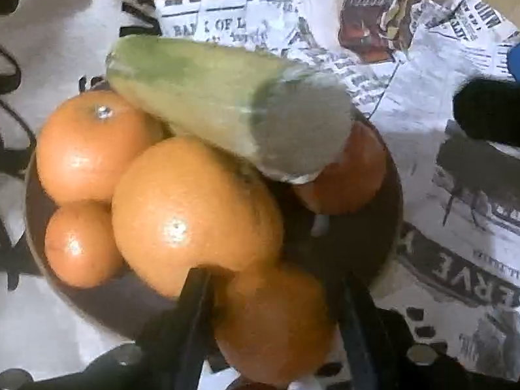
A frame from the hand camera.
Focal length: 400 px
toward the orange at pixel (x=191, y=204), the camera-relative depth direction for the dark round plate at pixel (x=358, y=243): closer
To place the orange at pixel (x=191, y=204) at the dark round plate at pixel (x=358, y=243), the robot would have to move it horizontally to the right in the image.
